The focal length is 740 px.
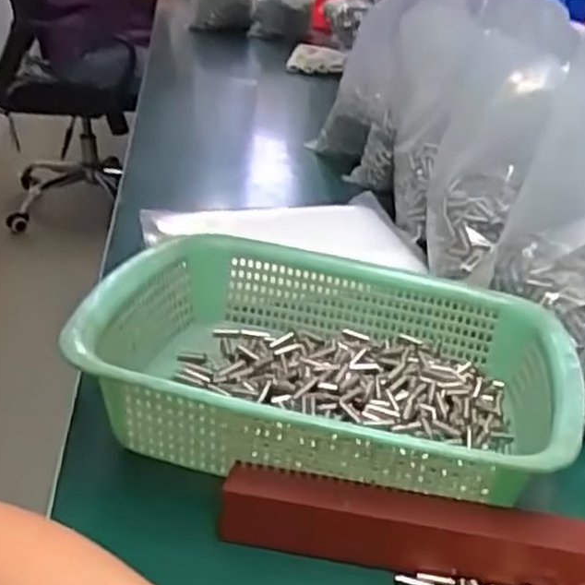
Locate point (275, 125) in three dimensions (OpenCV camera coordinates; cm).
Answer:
(-2.8, -33.1, 155.9)

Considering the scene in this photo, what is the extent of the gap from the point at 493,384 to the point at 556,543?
0.620 feet

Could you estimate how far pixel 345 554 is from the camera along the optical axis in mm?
391

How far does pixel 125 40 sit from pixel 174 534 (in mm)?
2006

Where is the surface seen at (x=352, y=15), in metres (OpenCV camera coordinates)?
(0.120, -0.517, 1.470)

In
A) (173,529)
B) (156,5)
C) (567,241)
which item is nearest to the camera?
(173,529)

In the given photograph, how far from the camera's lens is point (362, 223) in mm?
798

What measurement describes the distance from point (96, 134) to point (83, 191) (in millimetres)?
220

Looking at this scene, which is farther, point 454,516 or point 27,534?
point 454,516

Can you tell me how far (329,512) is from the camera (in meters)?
0.379

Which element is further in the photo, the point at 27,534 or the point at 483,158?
the point at 483,158

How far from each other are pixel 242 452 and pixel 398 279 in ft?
0.699

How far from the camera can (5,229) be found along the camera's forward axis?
2.416 m

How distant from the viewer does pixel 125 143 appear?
248.4cm

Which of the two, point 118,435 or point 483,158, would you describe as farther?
point 483,158

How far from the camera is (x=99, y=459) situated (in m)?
0.441

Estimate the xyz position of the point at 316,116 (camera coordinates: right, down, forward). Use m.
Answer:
(0.050, -0.333, 1.480)

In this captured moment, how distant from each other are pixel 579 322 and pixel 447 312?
10.6cm

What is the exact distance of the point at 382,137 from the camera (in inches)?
35.40

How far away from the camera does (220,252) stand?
57.4 centimetres

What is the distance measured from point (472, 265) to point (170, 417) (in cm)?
37.2

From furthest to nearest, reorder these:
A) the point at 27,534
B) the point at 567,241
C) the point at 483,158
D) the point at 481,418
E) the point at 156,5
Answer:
the point at 156,5 > the point at 483,158 > the point at 567,241 > the point at 481,418 > the point at 27,534

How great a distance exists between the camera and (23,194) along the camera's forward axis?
2.584 m
